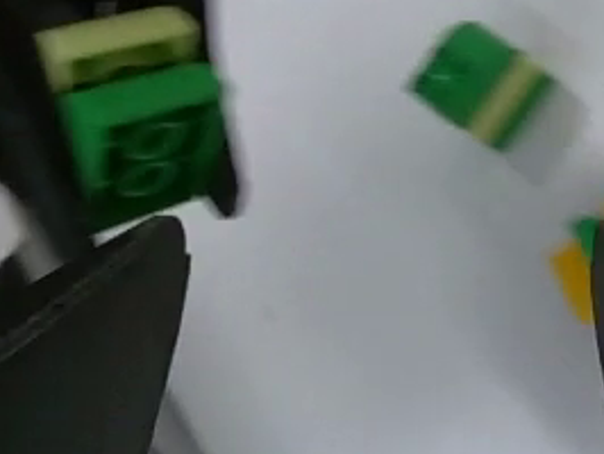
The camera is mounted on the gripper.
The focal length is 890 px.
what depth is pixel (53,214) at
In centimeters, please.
Looks like 22.1 centimeters.

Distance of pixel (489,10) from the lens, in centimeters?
It's roughly 47.6 centimeters from the lens.

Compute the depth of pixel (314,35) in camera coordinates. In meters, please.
Pixel (314,35) sits about 0.560 meters away.

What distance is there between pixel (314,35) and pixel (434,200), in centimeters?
I get 15.2 centimeters.

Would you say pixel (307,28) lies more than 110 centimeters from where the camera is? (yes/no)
No.

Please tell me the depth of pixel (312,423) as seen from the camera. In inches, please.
19.4 inches, roughly.

